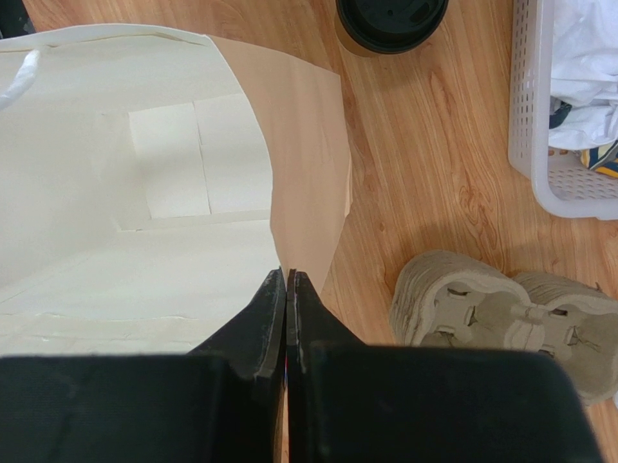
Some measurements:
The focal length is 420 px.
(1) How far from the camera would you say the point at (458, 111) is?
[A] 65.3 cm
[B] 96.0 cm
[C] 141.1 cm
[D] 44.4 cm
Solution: D
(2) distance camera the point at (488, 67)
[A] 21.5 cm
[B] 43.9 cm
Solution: B
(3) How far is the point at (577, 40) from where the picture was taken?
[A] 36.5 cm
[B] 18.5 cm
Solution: A
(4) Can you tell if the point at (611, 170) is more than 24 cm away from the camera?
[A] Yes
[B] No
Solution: A
